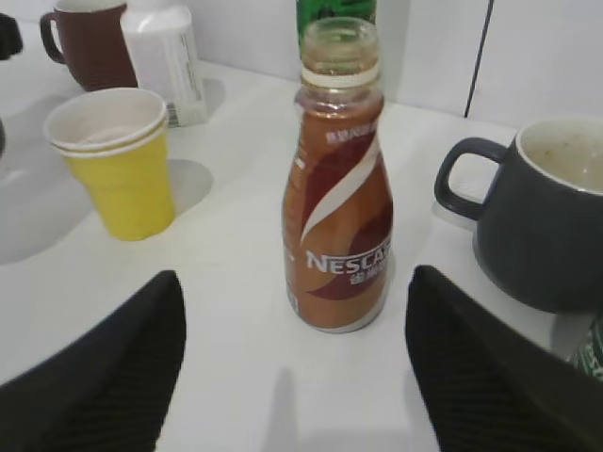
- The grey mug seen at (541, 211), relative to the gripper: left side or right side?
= right
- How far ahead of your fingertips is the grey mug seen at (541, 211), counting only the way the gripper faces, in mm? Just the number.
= 86
